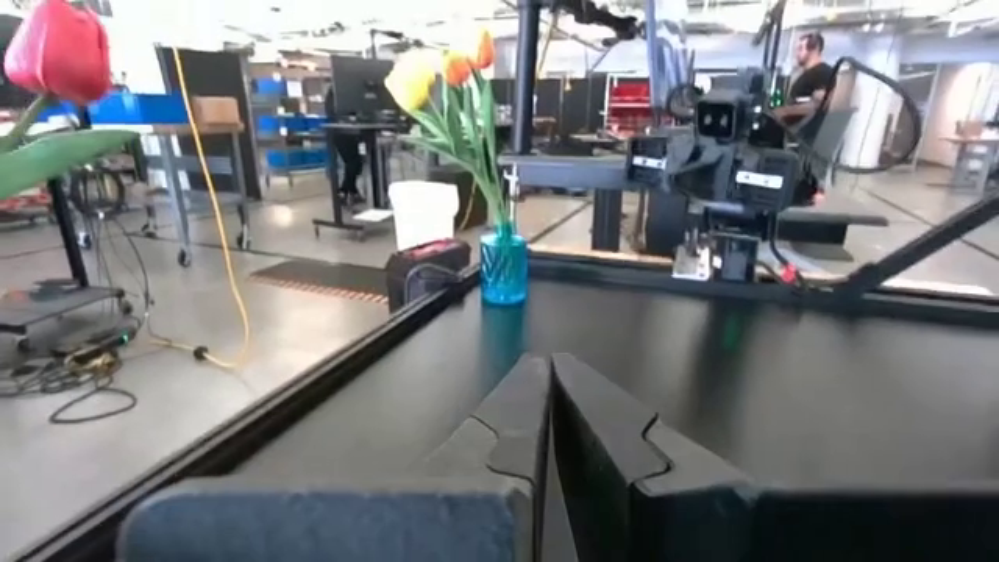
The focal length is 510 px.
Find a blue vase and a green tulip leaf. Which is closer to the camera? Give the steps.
Blue vase: pixel (504, 244), depth ≈ 65.5 cm
Green tulip leaf: pixel (60, 150), depth ≈ 21.8 cm
Depths: 21.8 < 65.5
Closer: green tulip leaf
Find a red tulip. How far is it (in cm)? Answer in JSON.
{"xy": [56, 63], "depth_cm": 22.9}
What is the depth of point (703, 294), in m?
0.711
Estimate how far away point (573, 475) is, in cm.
8.4
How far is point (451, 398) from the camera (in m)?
0.452
